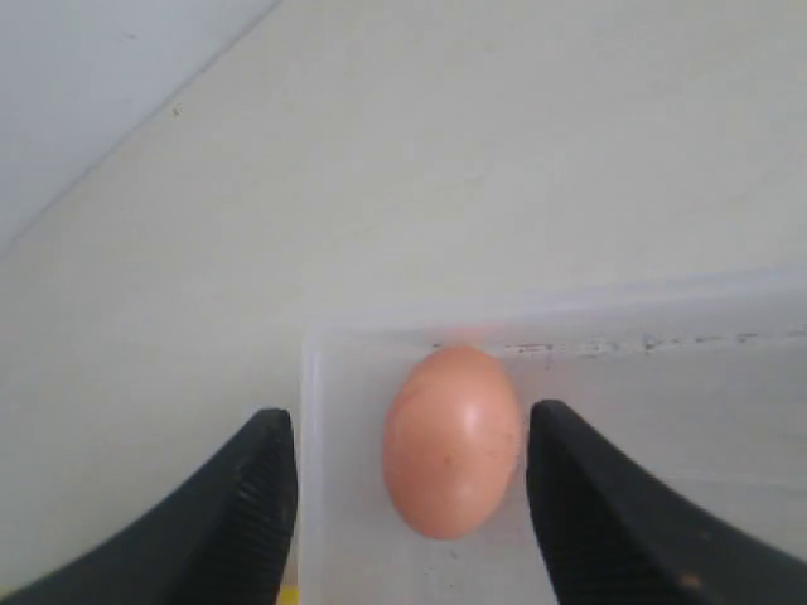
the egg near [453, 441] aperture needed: 4.5 centimeters
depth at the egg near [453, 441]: 17.3 centimeters
